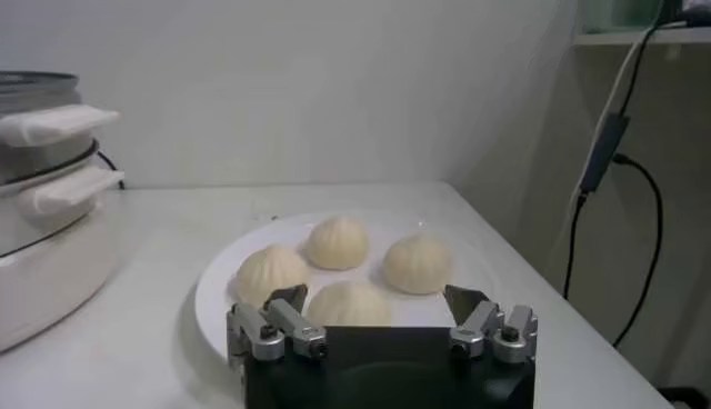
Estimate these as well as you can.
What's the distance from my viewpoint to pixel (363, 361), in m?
The depth is 0.145 m.
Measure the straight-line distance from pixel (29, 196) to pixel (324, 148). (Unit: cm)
About 46.3 cm, straight-line.
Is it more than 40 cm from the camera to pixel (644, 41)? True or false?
True
